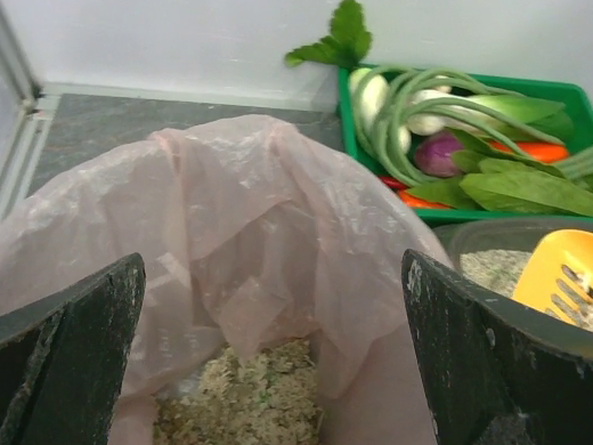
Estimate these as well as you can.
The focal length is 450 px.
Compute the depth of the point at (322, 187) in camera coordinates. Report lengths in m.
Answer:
About 0.252 m.
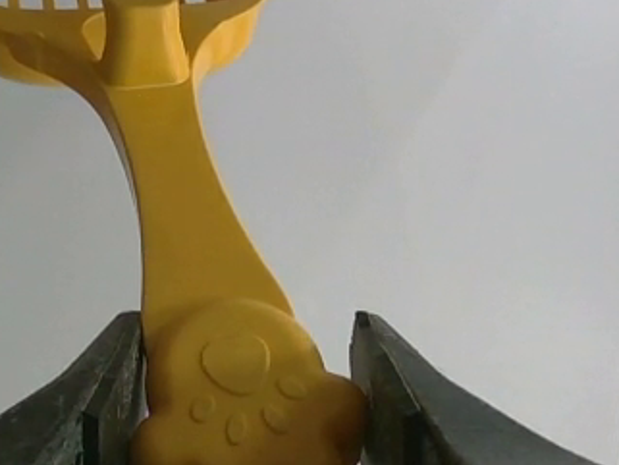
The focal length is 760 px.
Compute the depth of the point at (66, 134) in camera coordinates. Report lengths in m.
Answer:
About 0.650 m.
